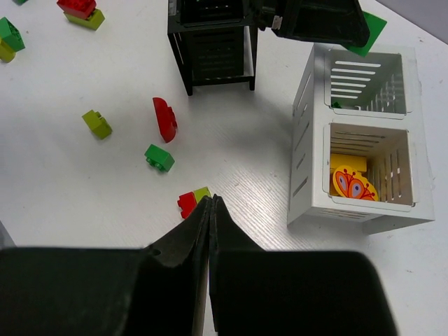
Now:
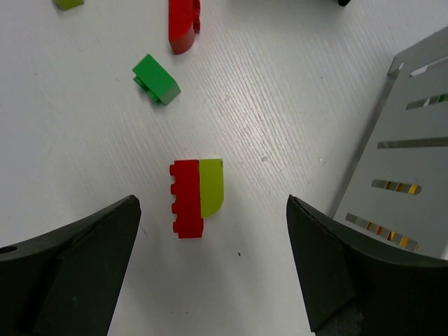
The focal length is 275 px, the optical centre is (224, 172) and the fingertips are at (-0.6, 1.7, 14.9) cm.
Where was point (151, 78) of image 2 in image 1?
[156, 156]
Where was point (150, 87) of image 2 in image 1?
[156, 160]
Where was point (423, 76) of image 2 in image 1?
[307, 109]
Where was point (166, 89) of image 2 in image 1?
[166, 159]
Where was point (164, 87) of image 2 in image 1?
[164, 158]
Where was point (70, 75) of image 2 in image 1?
[108, 171]
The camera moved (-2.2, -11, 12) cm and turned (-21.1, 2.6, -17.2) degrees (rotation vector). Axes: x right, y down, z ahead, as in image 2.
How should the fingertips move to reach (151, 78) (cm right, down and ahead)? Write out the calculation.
In image 1: (156, 156)
Lens distortion: small
Without the rotation = (156, 156) rotated by (21.1, -2.6, 17.2) degrees = (160, 23)
Parallax in y = 23 - 78 = -55 px
Pixels from centre = 23 - 172 = -149 px
Depth = (focal length * move down - pixels from centre * move ahead) / parallax = (275 * (-11) - (-149) * 12) / (-55) = (-3025 - (-1788)) / (-55) = -1237 / (-55) = 22.5 cm
Right of the camera = (x - centre x) * depth / focal length = (151 - 224) * 22.5 / 275 = -6.0 cm
Down from the camera = (y - centre y) * depth / focal length = (78 - 172) * 22.5 / 275 = -7.7 cm
Offset = (right, down, depth) - fingertips = (-6.0, -7.7, 22.5) - (-0.6, 1.7, 14.9) = (-5.4, -9.4, 7.6) cm
Between the fingers? no
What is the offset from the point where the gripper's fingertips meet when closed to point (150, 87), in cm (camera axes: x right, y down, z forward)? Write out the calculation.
In image 1: (156, 160)
Lens distortion: small
Without the rotation = (156, 160) rotated by (21.1, -2.6, 17.2) degrees = (159, 27)
Parallax in y = 27 - 87 = -60 px
Pixels from centre = 27 - 172 = -145 px
Depth = (focal length * move down - pixels from centre * move ahead) / parallax = (275 * (-11) - (-145) * 12) / (-60) = (-3025 - (-1740)) / (-60) = -1285 / (-60) = 21.4 cm
Right of the camera = (x - centre x) * depth / focal length = (150 - 224) * 21.4 / 275 = -5.8 cm
Down from the camera = (y - centre y) * depth / focal length = (87 - 172) * 21.4 / 275 = -6.6 cm
Offset = (right, down, depth) - fingertips = (-5.8, -6.6, 21.4) - (-0.6, 1.7, 14.9) = (-5.2, -8.3, 6.5) cm
Between the fingers? no
